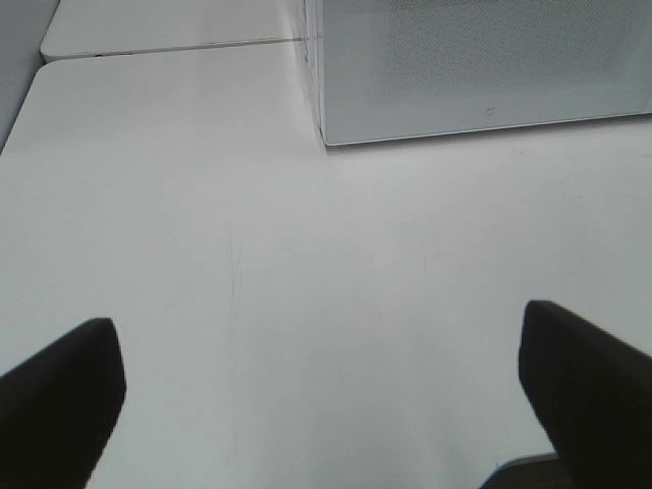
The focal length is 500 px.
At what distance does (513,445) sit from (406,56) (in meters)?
0.33

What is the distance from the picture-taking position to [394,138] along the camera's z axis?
0.54 m

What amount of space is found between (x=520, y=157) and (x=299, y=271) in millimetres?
265

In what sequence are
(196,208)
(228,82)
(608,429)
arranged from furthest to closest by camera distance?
1. (228,82)
2. (196,208)
3. (608,429)

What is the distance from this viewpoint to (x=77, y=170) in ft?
1.76

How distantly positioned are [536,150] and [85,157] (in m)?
0.48

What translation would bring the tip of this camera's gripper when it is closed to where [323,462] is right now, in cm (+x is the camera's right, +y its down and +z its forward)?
(0.0, 12.5, 21.1)

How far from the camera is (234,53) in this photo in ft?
2.26

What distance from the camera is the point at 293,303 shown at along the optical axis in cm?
41.5

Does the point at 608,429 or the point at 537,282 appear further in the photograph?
the point at 537,282

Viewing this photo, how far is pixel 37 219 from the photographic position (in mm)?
490

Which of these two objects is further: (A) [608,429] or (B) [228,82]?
(B) [228,82]

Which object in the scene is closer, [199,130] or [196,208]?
[196,208]

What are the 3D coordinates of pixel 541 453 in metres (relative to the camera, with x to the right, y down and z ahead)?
(0.142, 0.151, 0.332)

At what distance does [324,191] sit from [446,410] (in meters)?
0.24

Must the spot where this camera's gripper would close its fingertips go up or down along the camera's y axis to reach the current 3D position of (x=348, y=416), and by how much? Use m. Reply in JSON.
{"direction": "down", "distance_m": 0.103}

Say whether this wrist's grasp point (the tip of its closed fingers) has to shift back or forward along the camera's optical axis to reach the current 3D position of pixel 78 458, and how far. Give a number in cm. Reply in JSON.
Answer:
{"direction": "back", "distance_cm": 2.0}

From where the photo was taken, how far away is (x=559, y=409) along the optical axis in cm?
10.6

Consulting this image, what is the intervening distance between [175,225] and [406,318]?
23.3cm

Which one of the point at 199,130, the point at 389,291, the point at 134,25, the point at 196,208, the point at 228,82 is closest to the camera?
the point at 389,291

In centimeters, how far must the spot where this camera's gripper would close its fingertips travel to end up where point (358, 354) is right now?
27.2

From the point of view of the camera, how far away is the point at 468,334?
39.1 cm

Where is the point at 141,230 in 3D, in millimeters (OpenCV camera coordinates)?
(-172, 8, 475)

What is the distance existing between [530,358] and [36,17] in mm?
833

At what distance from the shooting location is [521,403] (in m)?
0.35

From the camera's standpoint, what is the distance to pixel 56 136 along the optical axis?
0.58 m

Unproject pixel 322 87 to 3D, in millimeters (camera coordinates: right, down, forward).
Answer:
(-2, -128, 477)
